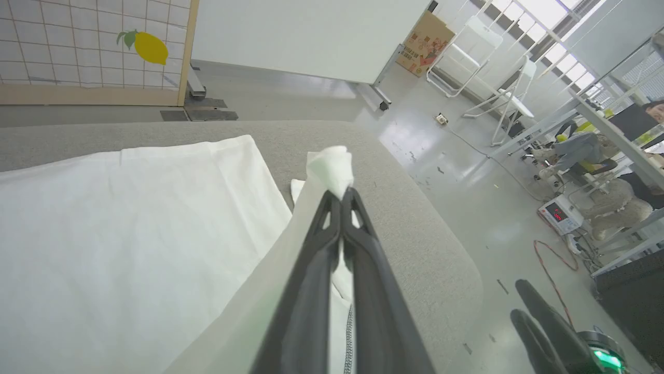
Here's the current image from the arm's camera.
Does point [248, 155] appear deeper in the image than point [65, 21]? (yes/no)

no

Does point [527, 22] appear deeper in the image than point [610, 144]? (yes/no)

yes

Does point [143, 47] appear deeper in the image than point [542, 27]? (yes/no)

no

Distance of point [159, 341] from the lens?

about 20.7 centimeters

